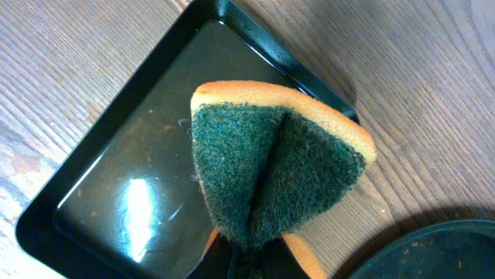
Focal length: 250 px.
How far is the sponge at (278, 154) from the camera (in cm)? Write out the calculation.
Real size ~ 4.5 cm
Edges: (237, 81), (313, 217)
Size in the image = sqrt((313 - 237)**2 + (217 - 81)**2) = 156 px
Distance = focal length * real size / size in the image = 250 * 4.5 / 156 = 7.2 cm
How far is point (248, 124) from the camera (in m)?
0.070
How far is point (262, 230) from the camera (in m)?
0.074
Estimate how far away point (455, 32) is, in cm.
27.4
